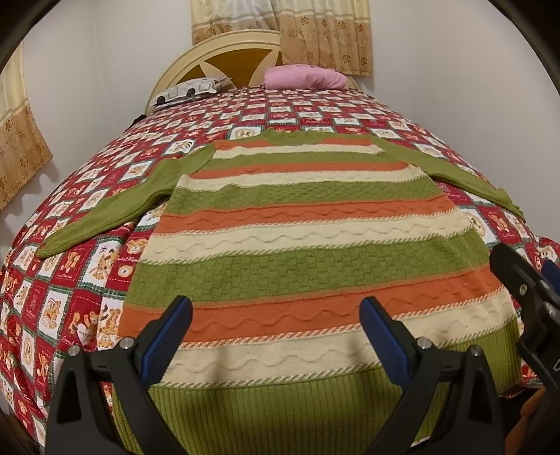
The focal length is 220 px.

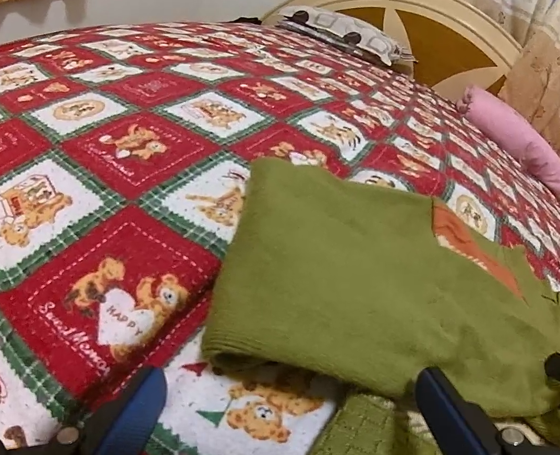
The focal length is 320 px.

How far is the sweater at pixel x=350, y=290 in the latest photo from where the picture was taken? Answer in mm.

133 mm

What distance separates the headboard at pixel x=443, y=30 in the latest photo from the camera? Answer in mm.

1138 mm

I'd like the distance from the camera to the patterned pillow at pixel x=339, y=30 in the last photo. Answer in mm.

1098 mm

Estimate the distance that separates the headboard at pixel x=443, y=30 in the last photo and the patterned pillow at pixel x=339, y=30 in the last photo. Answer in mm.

528 mm

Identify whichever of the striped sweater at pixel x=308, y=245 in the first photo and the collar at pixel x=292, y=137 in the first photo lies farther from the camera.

the collar

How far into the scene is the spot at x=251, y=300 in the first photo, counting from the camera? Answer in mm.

163 mm

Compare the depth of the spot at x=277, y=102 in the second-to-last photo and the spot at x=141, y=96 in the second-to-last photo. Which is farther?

the spot at x=141, y=96 in the second-to-last photo

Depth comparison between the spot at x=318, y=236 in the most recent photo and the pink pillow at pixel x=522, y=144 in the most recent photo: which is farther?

the pink pillow at pixel x=522, y=144 in the most recent photo

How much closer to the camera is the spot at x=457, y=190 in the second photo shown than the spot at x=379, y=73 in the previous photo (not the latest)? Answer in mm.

944 mm

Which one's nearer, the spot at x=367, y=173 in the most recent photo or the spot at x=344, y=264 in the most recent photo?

the spot at x=344, y=264 in the most recent photo

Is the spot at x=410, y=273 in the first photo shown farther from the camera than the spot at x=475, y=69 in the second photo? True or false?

false

